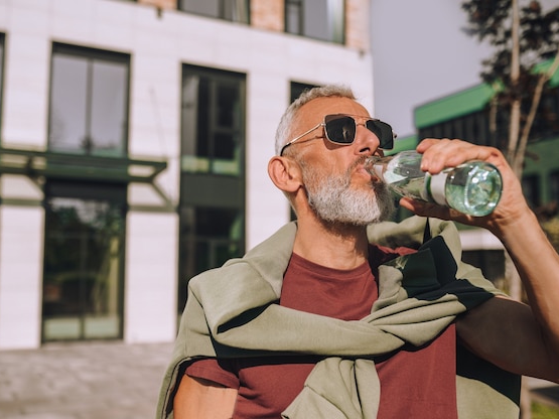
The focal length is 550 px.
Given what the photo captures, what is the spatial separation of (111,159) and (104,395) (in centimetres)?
668

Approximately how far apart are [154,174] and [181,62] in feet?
10.8

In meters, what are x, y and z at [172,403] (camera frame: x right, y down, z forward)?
(-0.35, 0.64, 1.79)

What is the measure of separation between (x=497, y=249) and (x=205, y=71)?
10592 millimetres

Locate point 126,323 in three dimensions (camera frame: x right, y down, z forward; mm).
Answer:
(-3854, 2878, 13698)

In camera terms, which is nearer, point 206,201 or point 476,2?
point 476,2

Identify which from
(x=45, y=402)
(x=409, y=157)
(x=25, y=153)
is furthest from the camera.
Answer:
(x=25, y=153)

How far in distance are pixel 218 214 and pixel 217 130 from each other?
7.69ft

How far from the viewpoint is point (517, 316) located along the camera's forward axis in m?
1.50

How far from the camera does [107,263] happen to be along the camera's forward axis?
13.8 meters

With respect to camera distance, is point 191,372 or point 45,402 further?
point 45,402

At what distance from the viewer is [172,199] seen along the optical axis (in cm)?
1443

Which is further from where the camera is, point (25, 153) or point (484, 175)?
point (25, 153)

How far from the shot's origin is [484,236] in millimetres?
19462

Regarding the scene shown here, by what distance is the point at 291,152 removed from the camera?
2.00m

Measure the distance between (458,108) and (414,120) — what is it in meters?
3.57

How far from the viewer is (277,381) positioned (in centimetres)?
158

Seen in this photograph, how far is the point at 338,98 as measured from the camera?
203cm

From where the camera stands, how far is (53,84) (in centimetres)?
1363

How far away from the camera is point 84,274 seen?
13497 millimetres

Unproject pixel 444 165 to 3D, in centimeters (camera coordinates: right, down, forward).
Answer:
(36, -10, 120)

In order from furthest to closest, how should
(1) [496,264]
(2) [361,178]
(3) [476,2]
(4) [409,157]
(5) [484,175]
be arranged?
(1) [496,264], (3) [476,2], (2) [361,178], (4) [409,157], (5) [484,175]

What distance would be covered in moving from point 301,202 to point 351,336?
1.99 feet
